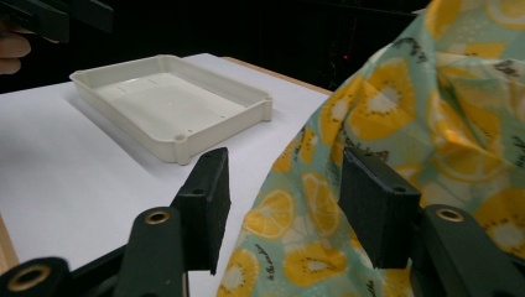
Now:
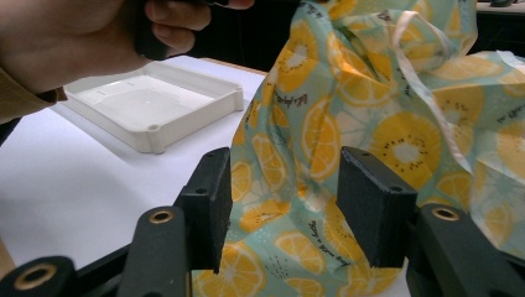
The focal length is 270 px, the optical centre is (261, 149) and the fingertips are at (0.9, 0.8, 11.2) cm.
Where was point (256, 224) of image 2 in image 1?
[305, 275]
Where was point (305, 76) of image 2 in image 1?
[391, 129]
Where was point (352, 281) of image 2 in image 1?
out of view
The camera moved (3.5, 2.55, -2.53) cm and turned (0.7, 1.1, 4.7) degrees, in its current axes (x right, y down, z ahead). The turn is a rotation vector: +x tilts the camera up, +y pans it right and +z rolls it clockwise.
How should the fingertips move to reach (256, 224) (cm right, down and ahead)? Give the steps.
In image 1: (305, 275)
Lens distortion: small
Corrected for the turn = (305, 275) rotated by (-0.7, -1.1, -4.7) degrees = (310, 275)
Shift in x = 310 − 256 = 54 px
Pixels from centre = 310 − 261 = 49 px
Depth = (focal length × move right − pixels from centre × move ahead) ÷ shift = (270 × 3.5 − 49 × (-2.53)) ÷ 54 = (945 − (-123.97)) ÷ 54 = 1068.97 ÷ 54 = 19.8 cm
Right of the camera = (x − centre x) × depth ÷ focal length = (256 − 261) × 19.8 ÷ 270 = -0.4 cm
Down from the camera = (y − centre y) × depth ÷ focal length = (224 − 149) × 19.8 ÷ 270 = 5.5 cm
From the fingertips = (right, down, depth) − fingertips = (-0.4, 5.5, 19.8) − (0.9, 0.8, 11.2) = (-1.3, 4.7, 8.6) cm
If I closed now, would that point be between the fingertips? no
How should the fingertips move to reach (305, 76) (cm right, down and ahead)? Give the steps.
In image 1: (391, 129)
Lens distortion: small
Corrected for the turn = (391, 129) rotated by (-0.7, -1.1, -4.7) degrees = (383, 122)
Shift in x = 383 − 305 = 78 px
Pixels from centre = 383 − 261 = 122 px
Depth = (focal length × move right − pixels from centre × move ahead) ÷ shift = (270 × 3.5 − 122 × (-2.53)) ÷ 78 = (945 − (-308.66)) ÷ 78 = 1253.66 ÷ 78 = 16.1 cm
Right of the camera = (x − centre x) × depth ÷ focal length = (305 − 261) × 16.1 ÷ 270 = 2.6 cm
Down from the camera = (y − centre y) × depth ÷ focal length = (76 − 149) × 16.1 ÷ 270 = -4.4 cm
From the fingertips = (right, down, depth) − fingertips = (2.6, -4.4, 16.1) − (0.9, 0.8, 11.2) = (1.7, -5.2, 4.9) cm
If I closed now, would that point be between the fingertips? no
